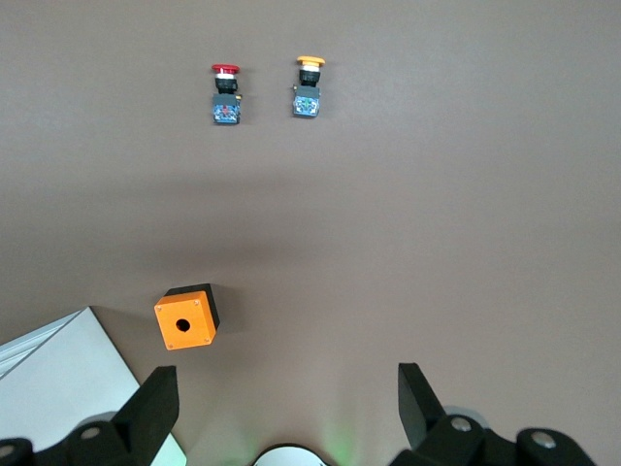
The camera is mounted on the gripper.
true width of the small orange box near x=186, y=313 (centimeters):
8.9
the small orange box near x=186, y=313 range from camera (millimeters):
566
